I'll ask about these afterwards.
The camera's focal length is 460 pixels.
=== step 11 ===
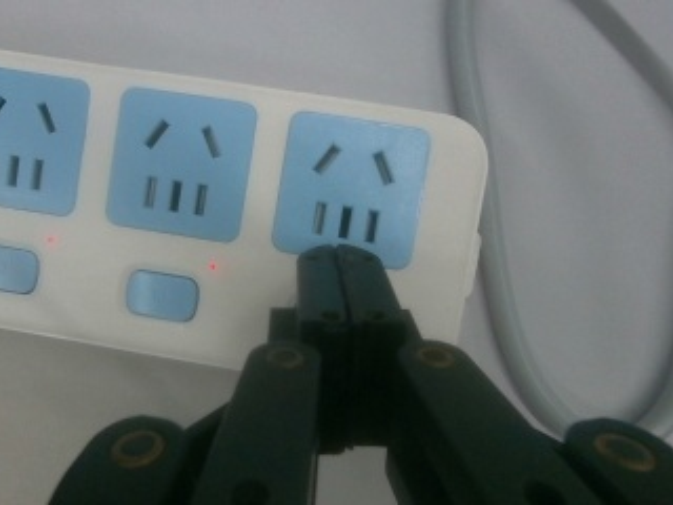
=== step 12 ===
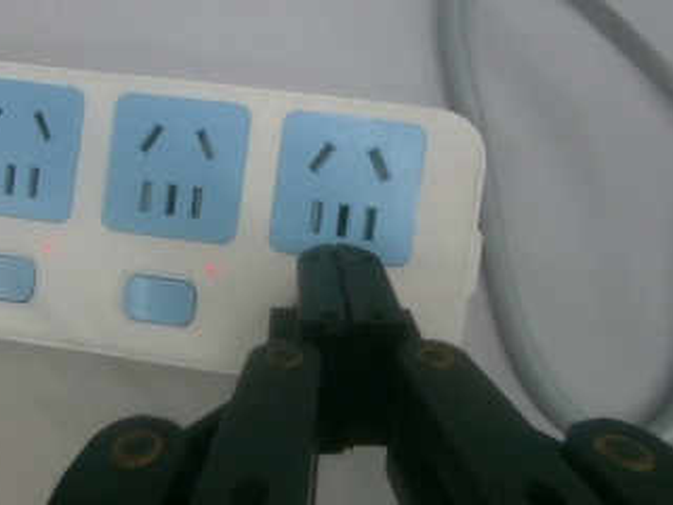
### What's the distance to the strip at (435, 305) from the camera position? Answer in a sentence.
The distance between the lens and the strip at (435, 305) is 4.3 inches.

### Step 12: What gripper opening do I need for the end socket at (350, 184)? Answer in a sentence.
For the end socket at (350, 184), the width is 1.4 inches.

